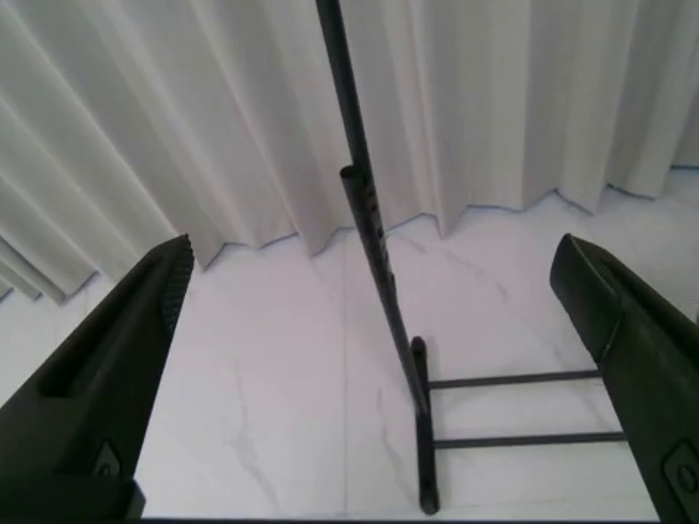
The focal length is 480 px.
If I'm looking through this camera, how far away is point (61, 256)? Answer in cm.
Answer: Approximately 150 cm.
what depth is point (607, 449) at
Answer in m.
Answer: 0.97 m.
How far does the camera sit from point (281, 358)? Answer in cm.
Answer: The camera is 126 cm from point (281, 358).
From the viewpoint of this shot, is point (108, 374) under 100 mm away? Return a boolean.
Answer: false
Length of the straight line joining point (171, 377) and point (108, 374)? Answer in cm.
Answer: The distance is about 124 cm.
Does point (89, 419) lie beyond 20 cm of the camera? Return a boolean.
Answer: false
